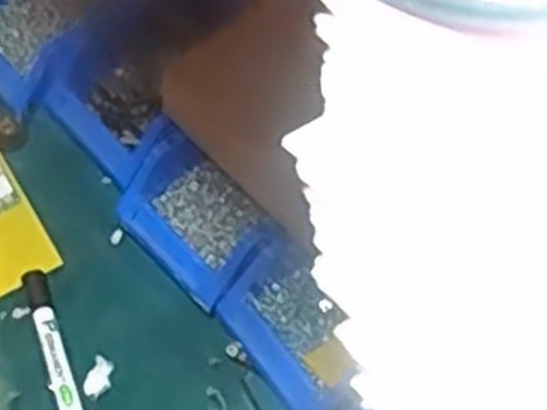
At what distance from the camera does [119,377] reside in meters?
0.743

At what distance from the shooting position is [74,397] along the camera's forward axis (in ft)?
2.376

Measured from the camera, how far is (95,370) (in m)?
0.740

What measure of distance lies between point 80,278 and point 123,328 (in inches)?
2.23

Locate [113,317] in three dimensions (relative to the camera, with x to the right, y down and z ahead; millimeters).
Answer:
(-124, 87, 768)

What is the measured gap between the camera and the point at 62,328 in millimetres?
750

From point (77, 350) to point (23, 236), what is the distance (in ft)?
0.369

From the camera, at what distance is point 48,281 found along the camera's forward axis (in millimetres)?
778

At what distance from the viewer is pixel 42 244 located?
0.792 metres

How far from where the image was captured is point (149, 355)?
0.756 metres

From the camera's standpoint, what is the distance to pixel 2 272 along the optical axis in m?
0.783

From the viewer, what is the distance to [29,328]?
0.750m

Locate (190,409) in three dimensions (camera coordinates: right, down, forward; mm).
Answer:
(-61, 148, 730)

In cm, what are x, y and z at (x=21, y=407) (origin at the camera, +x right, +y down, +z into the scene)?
(-18.5, 14.9, 72.6)
